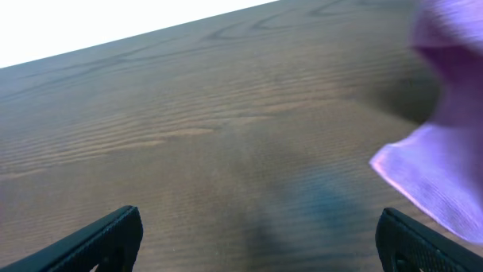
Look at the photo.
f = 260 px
Q: How far should I advance the hand so its fingertips are level with the cloth at pixel column 446, row 165? Round it.
A: 12 centimeters.
Q: What direction, left or right, puts the gripper in line with the cloth at pixel column 446, row 165?
A: Right.
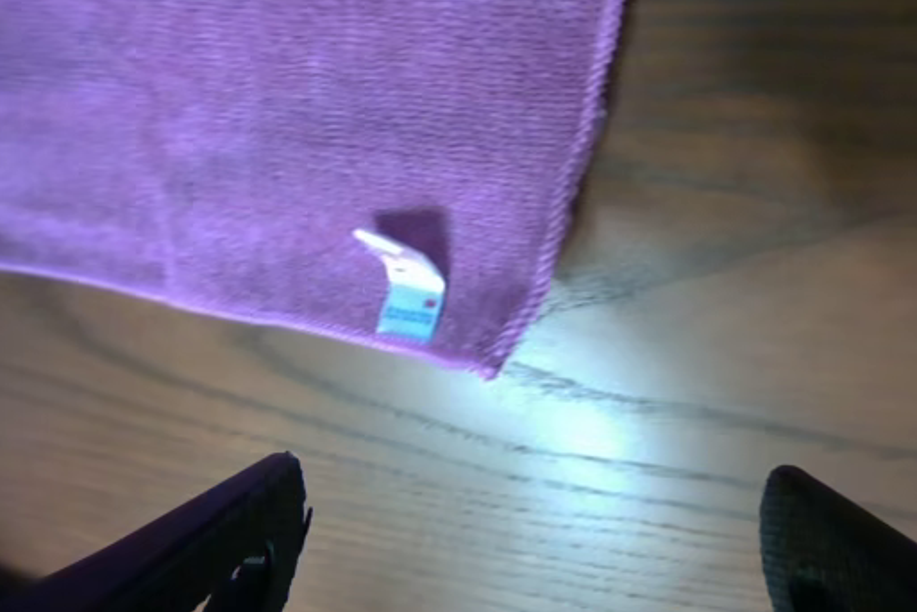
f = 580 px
Q: How far should I advance the hand so its fingertips are level with the cloth at pixel column 220, row 119? Round it.
A: 11 centimeters.
Q: What direction, left or right, puts the gripper in line with the cloth at pixel column 220, row 119?
A: Left.
